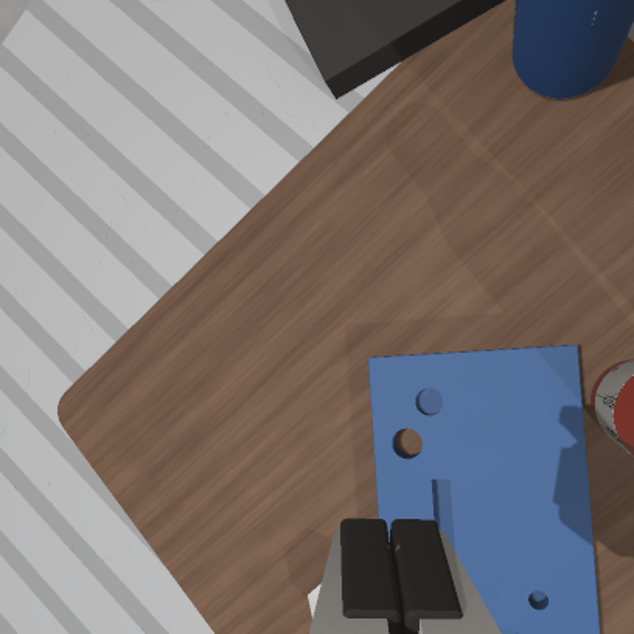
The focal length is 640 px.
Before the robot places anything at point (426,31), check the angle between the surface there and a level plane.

89°

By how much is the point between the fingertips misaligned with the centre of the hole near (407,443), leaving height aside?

0.035 meters

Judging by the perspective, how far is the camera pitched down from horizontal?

74°

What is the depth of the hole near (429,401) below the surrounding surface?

0.007 meters

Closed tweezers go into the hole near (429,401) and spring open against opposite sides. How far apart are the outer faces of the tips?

0.014 meters

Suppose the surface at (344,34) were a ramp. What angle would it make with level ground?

0°

